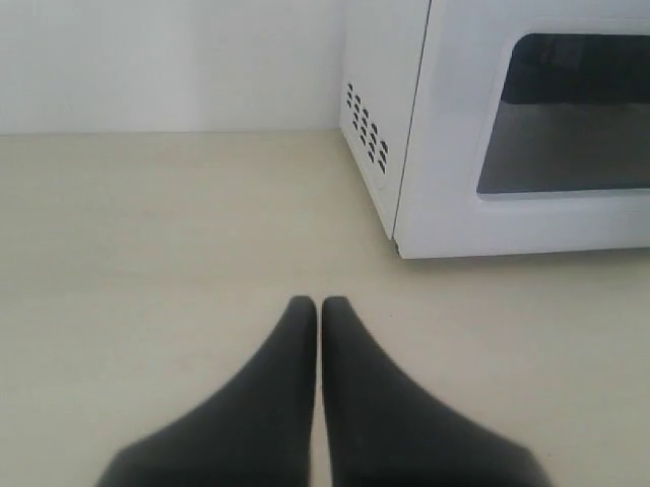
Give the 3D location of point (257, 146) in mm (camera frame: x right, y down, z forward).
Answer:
(-83, -94, 634)

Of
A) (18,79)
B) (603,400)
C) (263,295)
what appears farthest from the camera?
(18,79)

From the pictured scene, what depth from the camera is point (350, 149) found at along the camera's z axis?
0.590 metres

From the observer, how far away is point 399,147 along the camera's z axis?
0.403 meters

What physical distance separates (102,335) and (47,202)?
0.212 m

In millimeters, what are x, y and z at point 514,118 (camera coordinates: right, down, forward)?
(136, -73, 359)

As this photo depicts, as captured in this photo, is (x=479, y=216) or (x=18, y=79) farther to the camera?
(x=18, y=79)

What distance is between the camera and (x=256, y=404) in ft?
0.228

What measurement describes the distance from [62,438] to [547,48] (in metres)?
0.386

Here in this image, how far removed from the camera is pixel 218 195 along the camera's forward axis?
0.531 meters

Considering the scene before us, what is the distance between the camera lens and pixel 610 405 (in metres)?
0.324

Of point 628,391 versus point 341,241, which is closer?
point 628,391

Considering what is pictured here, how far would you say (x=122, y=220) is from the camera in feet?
1.589

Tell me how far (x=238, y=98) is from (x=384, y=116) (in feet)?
0.843

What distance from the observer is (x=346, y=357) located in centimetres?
8.5

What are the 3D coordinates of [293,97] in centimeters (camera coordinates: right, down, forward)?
(-3.9, -15.8, 64.2)

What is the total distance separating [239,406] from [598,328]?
0.387 metres

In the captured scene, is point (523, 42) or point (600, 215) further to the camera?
point (600, 215)

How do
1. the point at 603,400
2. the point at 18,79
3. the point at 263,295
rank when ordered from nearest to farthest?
1. the point at 603,400
2. the point at 263,295
3. the point at 18,79

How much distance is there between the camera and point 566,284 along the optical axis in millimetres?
425

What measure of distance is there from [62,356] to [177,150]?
32.4 cm

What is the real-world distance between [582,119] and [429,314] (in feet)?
0.596

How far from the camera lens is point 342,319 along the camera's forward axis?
0.333ft
